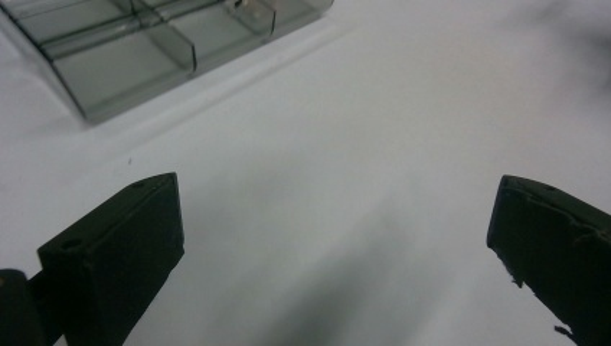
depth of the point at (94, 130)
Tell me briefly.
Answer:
Looks like 155 mm.
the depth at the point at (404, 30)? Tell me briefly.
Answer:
I'd say 251 mm.
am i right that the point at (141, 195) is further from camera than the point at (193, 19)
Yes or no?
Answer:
no
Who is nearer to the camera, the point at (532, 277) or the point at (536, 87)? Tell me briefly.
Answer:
Pretty sure it's the point at (532, 277).
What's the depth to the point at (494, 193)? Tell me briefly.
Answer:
181 mm or so.
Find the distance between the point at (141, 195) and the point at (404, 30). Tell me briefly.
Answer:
That's roughly 245 mm.
